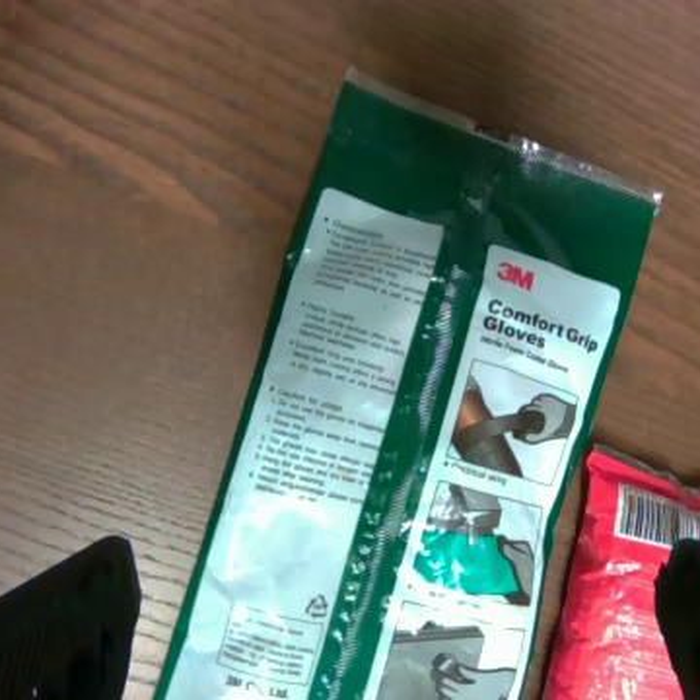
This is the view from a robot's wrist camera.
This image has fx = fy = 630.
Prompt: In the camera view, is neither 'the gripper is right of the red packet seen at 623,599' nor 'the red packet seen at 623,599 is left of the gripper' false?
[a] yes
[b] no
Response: b

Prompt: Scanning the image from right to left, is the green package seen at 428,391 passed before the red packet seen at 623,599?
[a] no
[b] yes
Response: a

